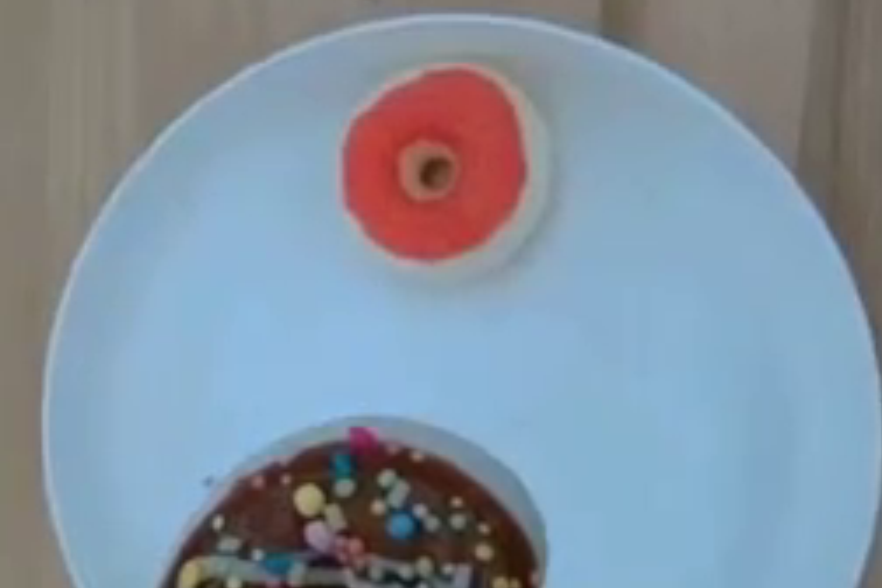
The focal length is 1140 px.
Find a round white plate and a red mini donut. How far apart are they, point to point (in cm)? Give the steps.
Round white plate: at (645, 362), depth ≈ 27.0 cm
Red mini donut: at (442, 138), depth ≈ 25.6 cm
Offset in the image plane ≈ 7.0 cm
Depth offset = 27.0 − 25.6 = 1.4 cm
Straight-line distance = √(offset in the image plane² + depth offset²) = √(7.0² + 1.4²) = 7.1 cm
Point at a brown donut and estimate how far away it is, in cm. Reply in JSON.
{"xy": [365, 512], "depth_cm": 10.0}
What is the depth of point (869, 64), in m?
0.26
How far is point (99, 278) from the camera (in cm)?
28.3
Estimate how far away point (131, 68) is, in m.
0.29
